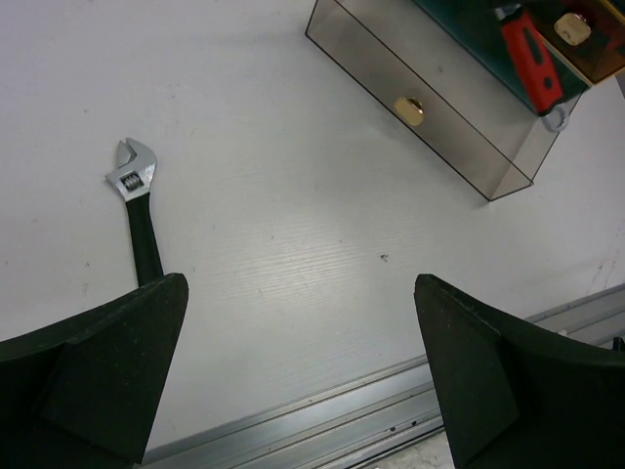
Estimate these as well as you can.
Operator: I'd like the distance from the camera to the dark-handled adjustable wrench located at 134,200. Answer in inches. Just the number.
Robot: 14.0
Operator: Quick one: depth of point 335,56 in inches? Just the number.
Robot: 18.7
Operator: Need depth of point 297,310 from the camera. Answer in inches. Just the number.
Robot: 15.2
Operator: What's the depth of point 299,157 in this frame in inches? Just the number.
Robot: 16.8
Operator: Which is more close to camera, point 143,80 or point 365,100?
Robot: point 143,80
